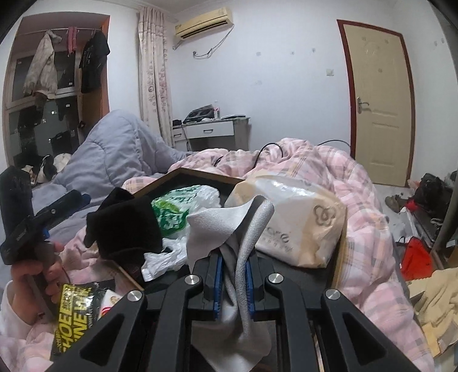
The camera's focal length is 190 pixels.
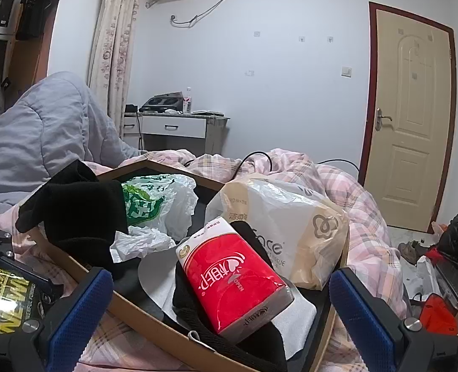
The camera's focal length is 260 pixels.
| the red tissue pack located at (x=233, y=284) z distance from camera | 15 cm. |
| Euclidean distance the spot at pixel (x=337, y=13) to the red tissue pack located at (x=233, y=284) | 250 cm. |
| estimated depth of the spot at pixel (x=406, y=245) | 156 cm. |
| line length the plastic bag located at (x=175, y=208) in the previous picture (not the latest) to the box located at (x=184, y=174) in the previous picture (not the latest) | 16 cm. |
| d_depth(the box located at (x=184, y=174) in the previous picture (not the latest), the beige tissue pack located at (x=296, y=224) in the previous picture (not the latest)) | 19 cm. |
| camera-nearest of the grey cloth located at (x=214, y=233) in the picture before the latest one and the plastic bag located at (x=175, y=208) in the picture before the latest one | The grey cloth. |
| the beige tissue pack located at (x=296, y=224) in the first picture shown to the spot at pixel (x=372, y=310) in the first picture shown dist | 18 cm. |
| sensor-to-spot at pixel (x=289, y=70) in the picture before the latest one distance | 177 cm. |
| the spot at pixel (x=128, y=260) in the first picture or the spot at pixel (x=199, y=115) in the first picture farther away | The spot at pixel (x=199, y=115) in the first picture. |
